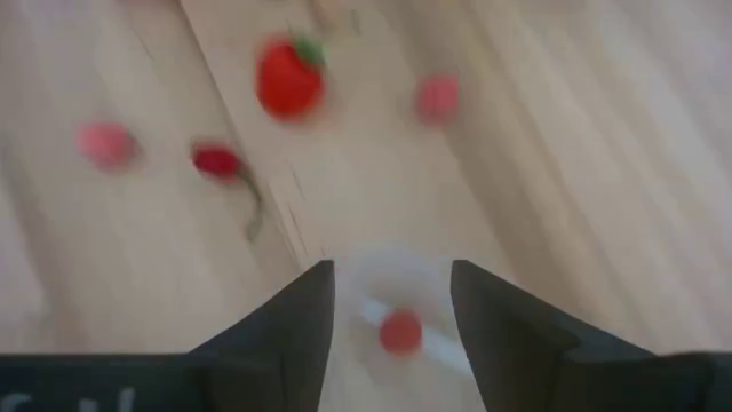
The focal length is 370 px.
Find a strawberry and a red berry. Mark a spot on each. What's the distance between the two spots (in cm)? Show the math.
Strawberry: pixel (291, 86), depth: about 20.2 cm
Red berry: pixel (400, 332), depth: about 19.4 cm
Difference in the image plane: about 14.3 cm
Depth difference = 20.2 - 19.4 = 0.8 cm
Straight-line distance = sqrt(difference in the image plane^2 + depth difference^2) = sqrt(14.3^2 + 0.8^2) = 14.3 cm
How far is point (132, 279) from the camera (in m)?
0.215
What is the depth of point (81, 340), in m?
0.210
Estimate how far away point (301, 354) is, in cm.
6.9
